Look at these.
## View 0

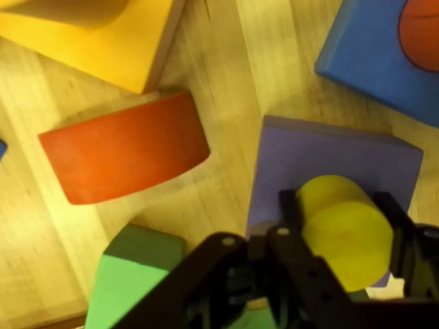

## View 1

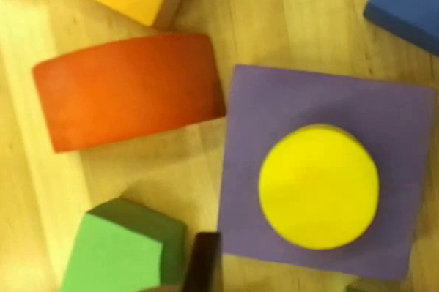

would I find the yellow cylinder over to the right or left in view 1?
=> right
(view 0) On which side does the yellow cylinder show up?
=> right
